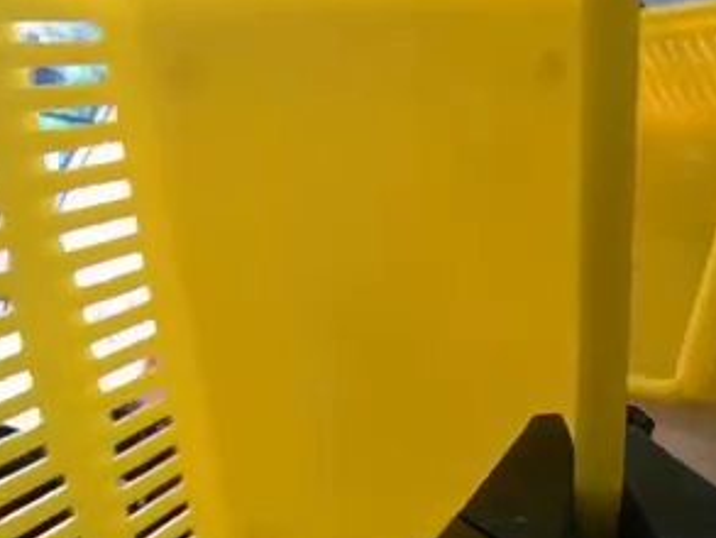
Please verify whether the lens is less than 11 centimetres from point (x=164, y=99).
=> nope
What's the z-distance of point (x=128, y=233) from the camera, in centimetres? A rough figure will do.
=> 22 centimetres
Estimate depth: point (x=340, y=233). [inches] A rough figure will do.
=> 8 inches
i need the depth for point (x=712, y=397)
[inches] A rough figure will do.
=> 12 inches
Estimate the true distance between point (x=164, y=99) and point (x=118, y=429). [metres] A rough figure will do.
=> 0.09 metres
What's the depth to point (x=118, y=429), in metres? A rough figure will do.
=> 0.22 metres
